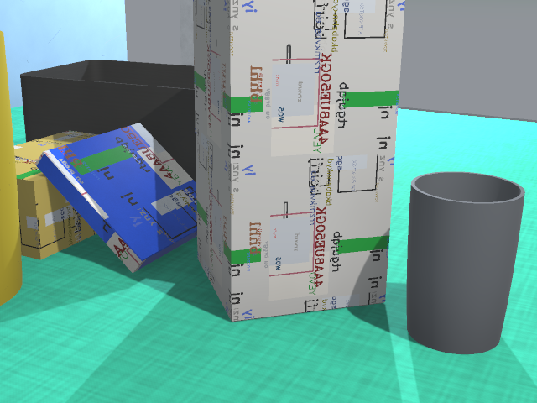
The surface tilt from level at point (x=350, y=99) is 90°.
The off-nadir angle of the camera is 72°.
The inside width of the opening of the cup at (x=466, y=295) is 4.7 cm.
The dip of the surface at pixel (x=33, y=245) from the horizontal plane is 90°.
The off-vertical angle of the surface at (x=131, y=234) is 51°.
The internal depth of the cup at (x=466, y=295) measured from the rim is 6.9 cm.
